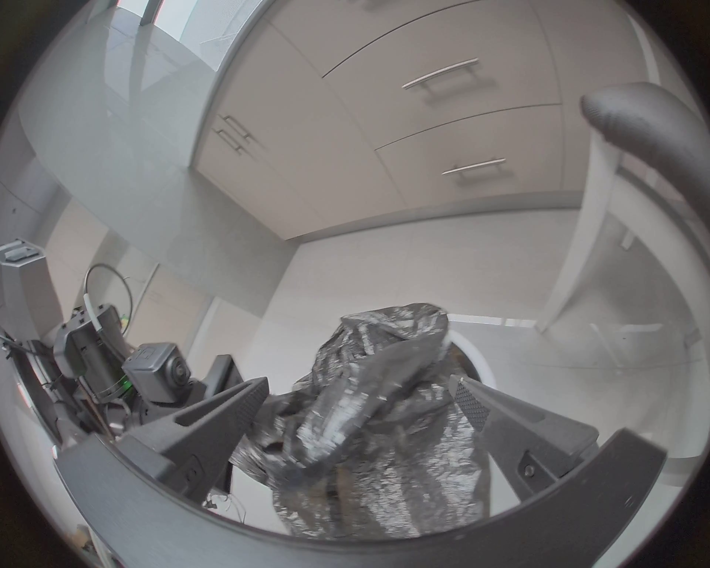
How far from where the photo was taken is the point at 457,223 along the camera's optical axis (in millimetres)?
575

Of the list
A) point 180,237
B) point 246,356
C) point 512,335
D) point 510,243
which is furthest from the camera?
point 246,356

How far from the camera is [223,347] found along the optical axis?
1162mm

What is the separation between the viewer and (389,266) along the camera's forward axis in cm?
66.2

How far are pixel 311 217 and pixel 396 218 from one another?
1.190ft

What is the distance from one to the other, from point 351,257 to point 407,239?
0.26 metres

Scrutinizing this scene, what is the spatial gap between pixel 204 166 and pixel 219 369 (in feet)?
3.17

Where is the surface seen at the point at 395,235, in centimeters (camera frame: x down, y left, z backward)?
(-19.0, -15.8, -72.1)

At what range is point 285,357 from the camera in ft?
2.47

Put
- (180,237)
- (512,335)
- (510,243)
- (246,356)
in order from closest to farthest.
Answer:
(512,335), (510,243), (180,237), (246,356)

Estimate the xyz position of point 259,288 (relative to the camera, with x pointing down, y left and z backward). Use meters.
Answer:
(0.022, 0.520, -0.990)

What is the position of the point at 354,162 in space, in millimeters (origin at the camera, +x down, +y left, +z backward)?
(-348, -1, -493)

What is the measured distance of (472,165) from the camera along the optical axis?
36.1 centimetres

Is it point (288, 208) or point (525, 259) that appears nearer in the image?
point (525, 259)

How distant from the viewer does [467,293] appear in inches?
18.08

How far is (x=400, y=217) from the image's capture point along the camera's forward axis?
70.3 centimetres

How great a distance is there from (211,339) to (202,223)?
1.11 m

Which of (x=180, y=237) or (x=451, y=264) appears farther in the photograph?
(x=180, y=237)

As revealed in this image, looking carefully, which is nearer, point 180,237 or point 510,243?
point 510,243

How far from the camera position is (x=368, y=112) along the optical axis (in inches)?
13.71

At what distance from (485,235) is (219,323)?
184.6cm

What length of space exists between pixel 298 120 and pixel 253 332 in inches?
40.45

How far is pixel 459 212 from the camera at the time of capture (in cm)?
57.3
